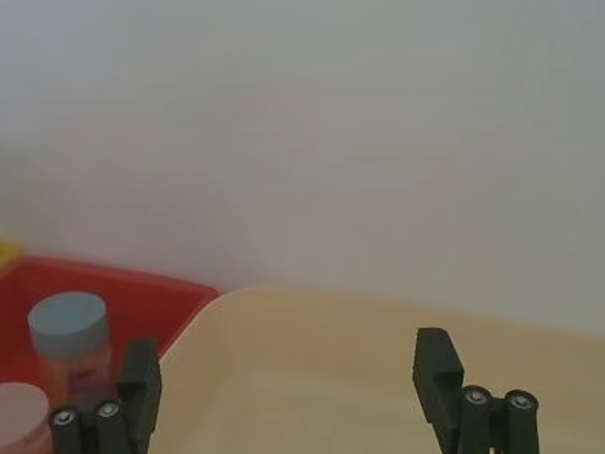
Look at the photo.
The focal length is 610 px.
Out of the surface at (182, 42) and the surface at (476, 6), which one is the farther away?

That would be the surface at (182, 42).

How far is the surface at (371, 106) from where the picture was taken?

Maybe 382 millimeters.

Judging by depth only, is the surface at (37, 222) nearer to the viewer than the surface at (511, 290)? Write 1 for yes and 0 for no.

0

Say whether the surface at (457, 50) sits closer to the lens than the surface at (465, 308) does. Write 1 for yes and 0 for no.

1

From the surface at (457, 50), how far is the surface at (476, 6)?

Approximately 25 millimeters.

